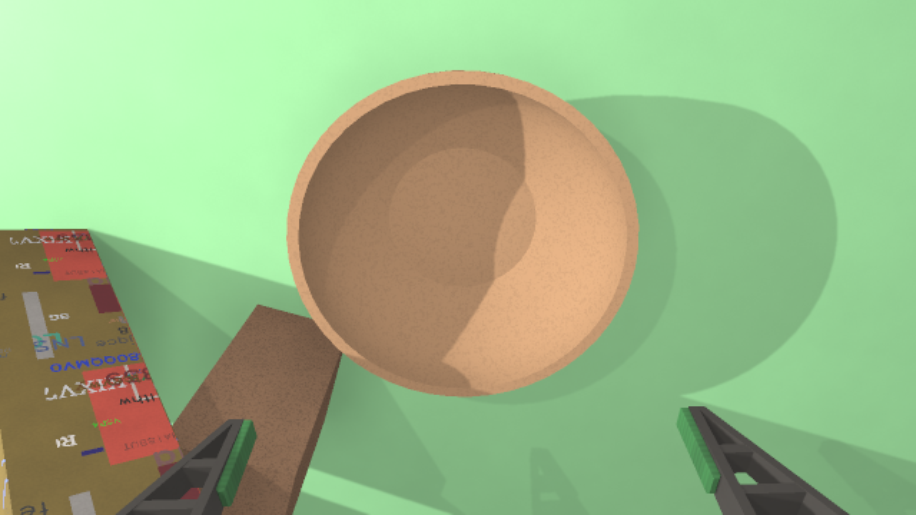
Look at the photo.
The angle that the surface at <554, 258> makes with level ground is 35°.
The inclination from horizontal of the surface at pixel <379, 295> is 40°.
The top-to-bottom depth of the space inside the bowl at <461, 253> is 1.6 inches.
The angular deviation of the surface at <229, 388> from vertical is 0°.
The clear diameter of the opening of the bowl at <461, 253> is 5.4 inches.
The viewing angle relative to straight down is 24°.
